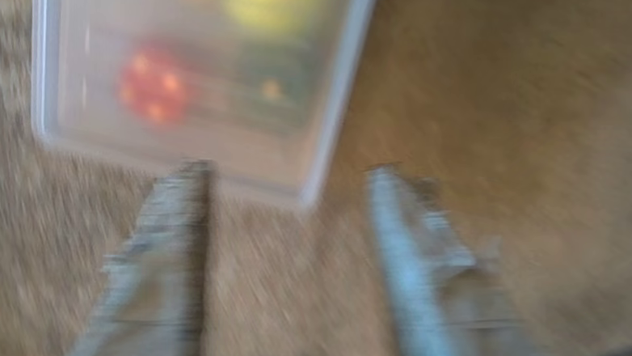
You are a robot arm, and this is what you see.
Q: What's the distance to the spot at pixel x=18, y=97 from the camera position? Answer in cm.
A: 38.6 centimeters
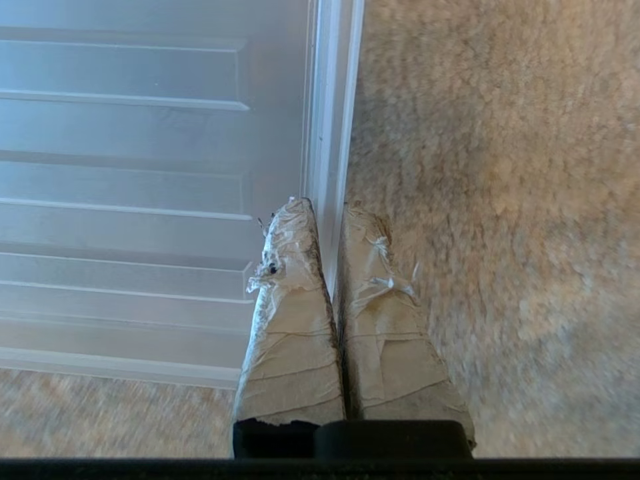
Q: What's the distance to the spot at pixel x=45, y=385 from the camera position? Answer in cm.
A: 19.9 centimeters
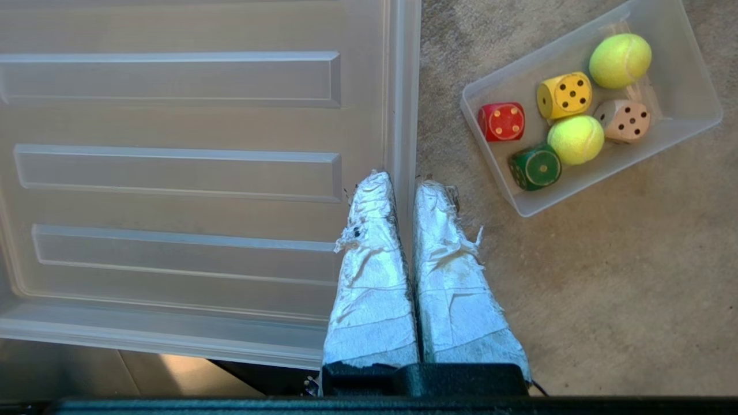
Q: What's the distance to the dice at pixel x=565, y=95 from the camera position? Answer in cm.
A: 45.0 centimeters
